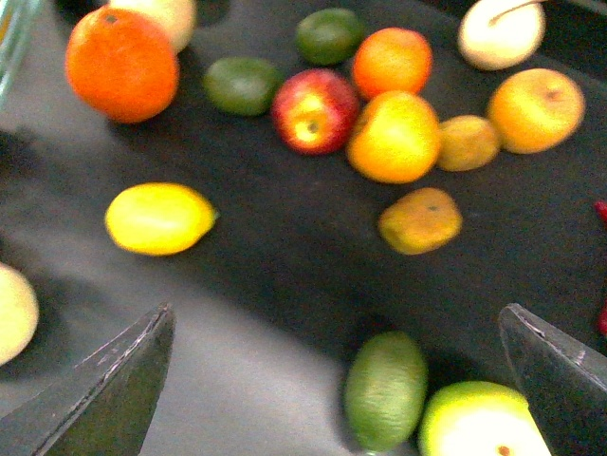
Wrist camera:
Prompt: Which vertical edge of the frame is the closest one to the lemon near (156, 218), right or left?
Response: left

Prompt: If the picture loses rows of pixels from its top, does the lemon near (156, 218) outlast the orange near (120, 59)?
Response: yes

